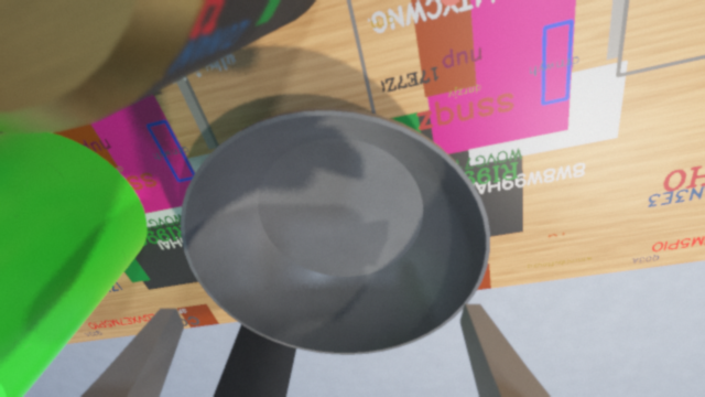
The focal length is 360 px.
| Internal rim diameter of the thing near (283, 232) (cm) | 13.3 |
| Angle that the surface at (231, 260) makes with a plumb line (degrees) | 34 |
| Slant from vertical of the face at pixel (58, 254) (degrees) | 2 |
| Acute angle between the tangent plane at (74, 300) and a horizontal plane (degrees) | 89 |
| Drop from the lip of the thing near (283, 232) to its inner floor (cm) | 3.5 |
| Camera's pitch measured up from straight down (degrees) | 32 |
